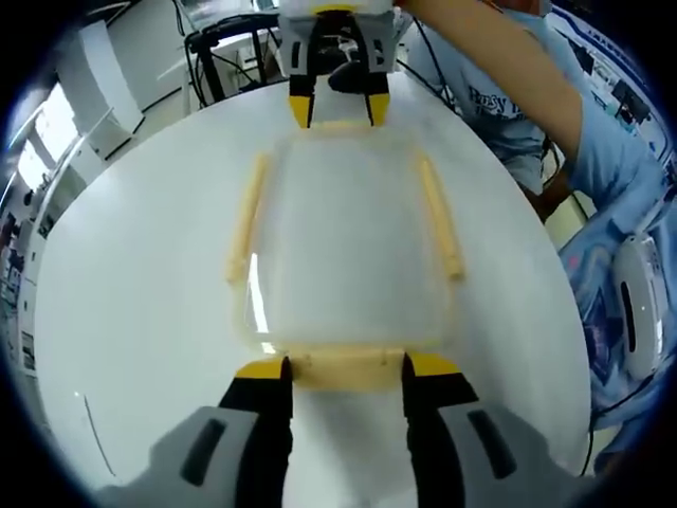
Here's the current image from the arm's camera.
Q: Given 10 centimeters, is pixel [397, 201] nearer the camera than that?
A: No
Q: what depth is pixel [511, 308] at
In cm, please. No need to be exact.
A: ~13 centimeters
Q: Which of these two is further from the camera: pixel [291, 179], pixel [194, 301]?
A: Pixel [291, 179]
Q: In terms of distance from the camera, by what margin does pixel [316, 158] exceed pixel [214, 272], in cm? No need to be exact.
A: ~5 centimeters
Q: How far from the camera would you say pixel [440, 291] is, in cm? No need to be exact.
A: ~14 centimeters
